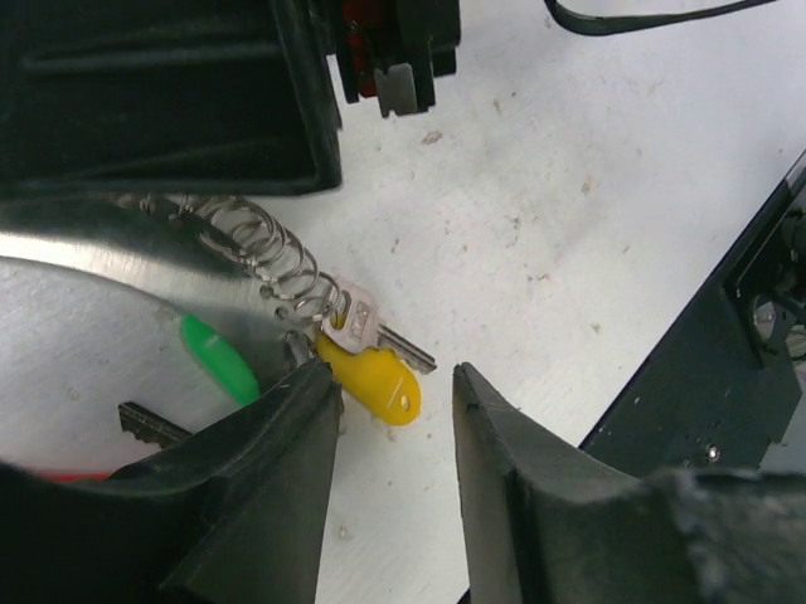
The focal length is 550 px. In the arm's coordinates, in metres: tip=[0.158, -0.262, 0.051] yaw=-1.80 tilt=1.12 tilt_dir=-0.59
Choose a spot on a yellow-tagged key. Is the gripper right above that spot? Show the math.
Yellow-tagged key: at (374, 376)
Going straight down, the gripper lands at: (321, 370)
Error right in the image ≈ 0.016 m
Error up in the image ≈ -0.002 m
Image right, in the arm's axes = (cos(yaw), sin(yaw)) = (cos(-1.80), sin(-1.80)) = (-0.227, -0.974)
Image up, in the arm's axes = (-sin(yaw), cos(yaw)) = (0.974, -0.227)
Move = error right × image right + error up × image up = 0.016 × (-0.227, -0.974) + (-0.002) × (0.974, -0.227) = (-0.006, -0.015) m
Target = tip + move = (0.158, -0.262) + (-0.006, -0.015) = (0.152, -0.277) m
Length of the move = √((-0.006)² + (-0.015)²) = 0.016 m
Lined up (within 0.02 m)? 0.016 < 0.02, so yes
